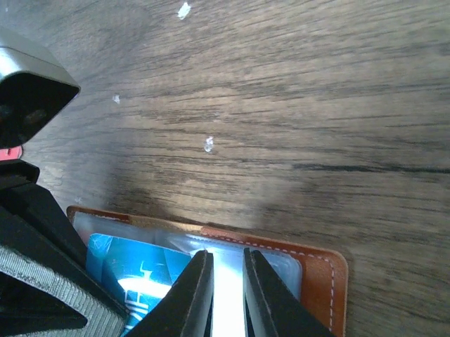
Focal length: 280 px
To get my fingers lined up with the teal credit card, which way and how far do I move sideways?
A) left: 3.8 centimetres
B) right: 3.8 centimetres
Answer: A
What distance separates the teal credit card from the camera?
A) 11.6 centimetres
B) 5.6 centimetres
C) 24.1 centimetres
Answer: A
